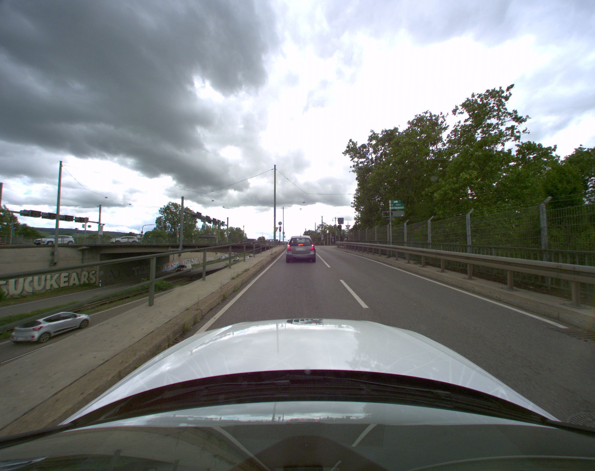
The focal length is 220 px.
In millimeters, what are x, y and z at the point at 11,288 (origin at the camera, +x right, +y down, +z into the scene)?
(-34356, 6311, 26397)

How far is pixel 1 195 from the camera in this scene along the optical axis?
126ft

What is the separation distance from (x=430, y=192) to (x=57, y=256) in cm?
4630

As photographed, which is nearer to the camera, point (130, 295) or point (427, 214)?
point (427, 214)

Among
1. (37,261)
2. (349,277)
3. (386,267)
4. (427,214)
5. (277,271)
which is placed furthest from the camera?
(37,261)

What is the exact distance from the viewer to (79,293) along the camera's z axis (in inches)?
1214

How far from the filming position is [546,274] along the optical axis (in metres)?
4.69

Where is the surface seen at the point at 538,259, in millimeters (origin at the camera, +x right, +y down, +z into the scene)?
(5934, 629, 5586)

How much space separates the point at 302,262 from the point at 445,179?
12.2 meters

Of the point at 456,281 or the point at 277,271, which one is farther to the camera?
the point at 277,271

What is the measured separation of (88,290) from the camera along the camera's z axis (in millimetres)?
33067

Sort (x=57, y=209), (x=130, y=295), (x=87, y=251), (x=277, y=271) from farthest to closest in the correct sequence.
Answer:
(x=87, y=251) → (x=57, y=209) → (x=130, y=295) → (x=277, y=271)

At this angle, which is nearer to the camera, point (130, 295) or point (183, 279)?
point (130, 295)

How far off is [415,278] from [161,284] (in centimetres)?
3346

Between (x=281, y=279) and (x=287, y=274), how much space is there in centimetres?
104

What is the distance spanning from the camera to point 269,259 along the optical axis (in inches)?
520

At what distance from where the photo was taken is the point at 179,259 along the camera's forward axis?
6554 centimetres

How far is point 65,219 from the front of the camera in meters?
49.1

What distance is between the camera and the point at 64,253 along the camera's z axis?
32286 mm

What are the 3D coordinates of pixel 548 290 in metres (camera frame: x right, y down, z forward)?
(5.80, 1.30, 5.23)

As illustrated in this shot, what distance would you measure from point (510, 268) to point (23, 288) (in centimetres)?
4554

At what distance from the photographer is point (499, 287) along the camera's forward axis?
5.74m

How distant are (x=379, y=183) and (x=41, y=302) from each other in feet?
126
